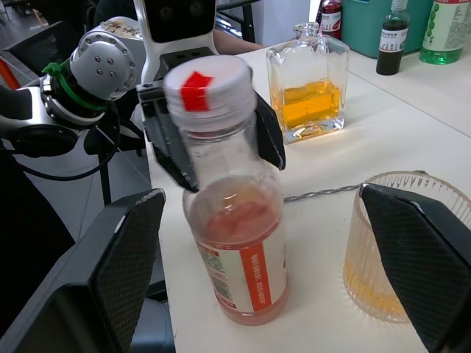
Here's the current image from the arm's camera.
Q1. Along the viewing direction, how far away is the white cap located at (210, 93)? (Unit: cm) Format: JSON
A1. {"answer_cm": 11.1}

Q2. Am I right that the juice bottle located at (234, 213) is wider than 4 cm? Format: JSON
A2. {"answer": true}

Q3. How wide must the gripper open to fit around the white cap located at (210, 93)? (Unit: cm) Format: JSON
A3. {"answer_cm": 3.6}

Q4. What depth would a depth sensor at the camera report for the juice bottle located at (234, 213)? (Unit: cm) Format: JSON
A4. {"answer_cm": 15.7}

